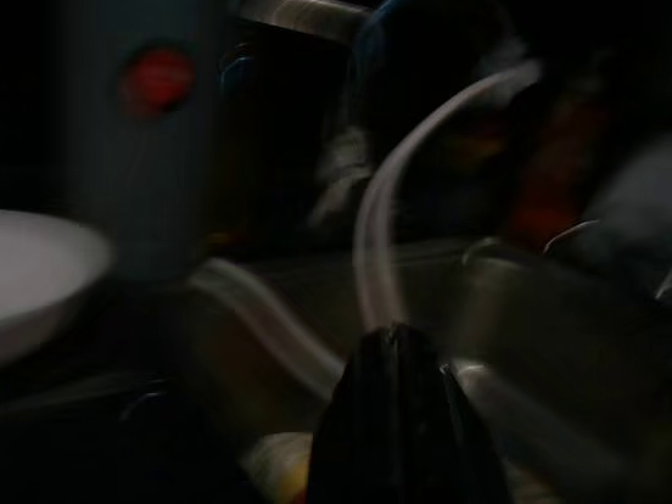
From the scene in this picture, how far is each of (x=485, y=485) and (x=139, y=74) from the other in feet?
1.17

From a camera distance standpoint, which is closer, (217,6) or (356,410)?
(356,410)

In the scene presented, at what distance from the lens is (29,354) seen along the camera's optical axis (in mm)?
289

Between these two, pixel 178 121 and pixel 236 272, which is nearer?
pixel 178 121

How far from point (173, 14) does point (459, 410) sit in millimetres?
347

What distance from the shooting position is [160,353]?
33.4cm

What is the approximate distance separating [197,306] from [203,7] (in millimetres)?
239

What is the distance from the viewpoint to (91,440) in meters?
0.25

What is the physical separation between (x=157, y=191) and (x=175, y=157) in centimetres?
3.0

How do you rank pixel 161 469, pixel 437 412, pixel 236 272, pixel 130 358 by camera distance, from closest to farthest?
1. pixel 437 412
2. pixel 161 469
3. pixel 130 358
4. pixel 236 272

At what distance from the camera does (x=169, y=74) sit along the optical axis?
13.86 inches

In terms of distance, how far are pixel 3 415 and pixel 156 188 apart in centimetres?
18.6

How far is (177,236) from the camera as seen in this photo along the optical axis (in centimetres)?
40.9

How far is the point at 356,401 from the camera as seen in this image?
8.3 centimetres

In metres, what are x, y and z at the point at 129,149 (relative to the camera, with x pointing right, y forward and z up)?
(-0.151, 0.363, 0.075)

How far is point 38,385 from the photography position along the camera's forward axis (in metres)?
0.28

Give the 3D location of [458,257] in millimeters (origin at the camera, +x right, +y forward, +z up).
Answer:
(164, 650, -7)

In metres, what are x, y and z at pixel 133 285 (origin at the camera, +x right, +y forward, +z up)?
(-0.164, 0.405, -0.027)

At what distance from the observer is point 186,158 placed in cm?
38.5

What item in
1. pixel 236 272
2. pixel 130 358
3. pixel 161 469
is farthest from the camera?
pixel 236 272

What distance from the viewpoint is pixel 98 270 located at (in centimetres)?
32.2

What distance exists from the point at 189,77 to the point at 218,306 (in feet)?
0.64
